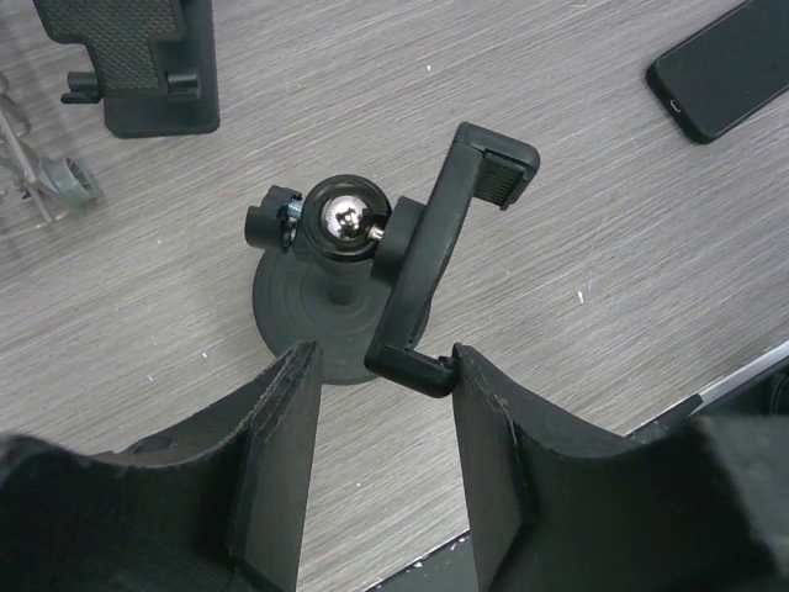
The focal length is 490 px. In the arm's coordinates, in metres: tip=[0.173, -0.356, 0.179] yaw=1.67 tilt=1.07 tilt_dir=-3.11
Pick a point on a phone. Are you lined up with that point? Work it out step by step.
Phone: pixel (727, 70)
Going straight down, the gripper lands at: (384, 357)
Gap right in the picture ≈ 0.276 m
Gap up in the picture ≈ 0.226 m
Picture right, in the arm's axes = (cos(yaw), sin(yaw)) = (cos(1.67), sin(1.67)) = (-0.099, 0.995)
Picture up, in the arm's axes = (-sin(yaw), cos(yaw)) = (-0.995, -0.099)
Move = gap right × picture right + gap up × picture up = 0.276 × (-0.099, 0.995) + 0.226 × (-0.995, -0.099) = (-0.252, 0.252) m
New position = tip + move = (0.173, -0.356) + (-0.252, 0.252) = (-0.079, -0.104) m
Length of the move = √((-0.252)² + 0.252²) = 0.356 m
Lined up (within 0.02 m)? 0.356 ≥ 0.02, so no
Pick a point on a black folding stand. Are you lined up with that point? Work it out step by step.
Black folding stand: pixel (152, 52)
Going straight down, the gripper lands at: (384, 357)
Gap right in the picture ≈ -0.116 m
Gap up in the picture ≈ 0.169 m
Picture right, in the arm's axes = (cos(yaw), sin(yaw)) = (cos(1.67), sin(1.67)) = (-0.099, 0.995)
Picture up, in the arm's axes = (-sin(yaw), cos(yaw)) = (-0.995, -0.099)
Move = gap right × picture right + gap up × picture up = -0.116 × (-0.099, 0.995) + 0.169 × (-0.995, -0.099) = (-0.157, -0.132) m
New position = tip + move = (0.173, -0.356) + (-0.157, -0.132) = (0.016, -0.488) m
Length of the move = √((-0.157)² + (-0.132)²) = 0.205 m
Lined up (within 0.02 m)? 0.205 ≥ 0.02, so no
